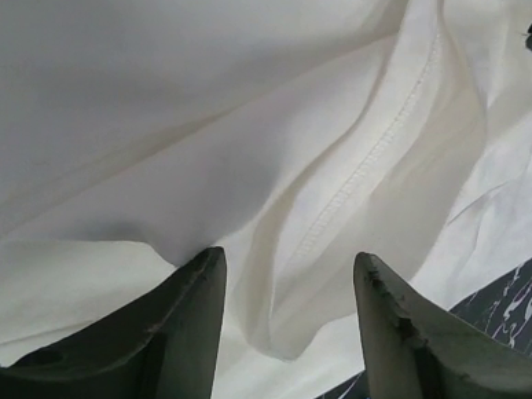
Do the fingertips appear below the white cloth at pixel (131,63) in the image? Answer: Yes.
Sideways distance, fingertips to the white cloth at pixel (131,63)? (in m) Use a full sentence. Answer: The side-to-side move that centers the gripper on the white cloth is 0.039 metres to the left.
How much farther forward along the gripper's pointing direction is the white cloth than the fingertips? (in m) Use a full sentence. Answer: Along the gripper's pointing direction, the white cloth lies ahead of the fingertips by 0.027 metres.
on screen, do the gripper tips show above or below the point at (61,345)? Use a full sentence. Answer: In the picture, the gripper tips are above the point at (61,345).
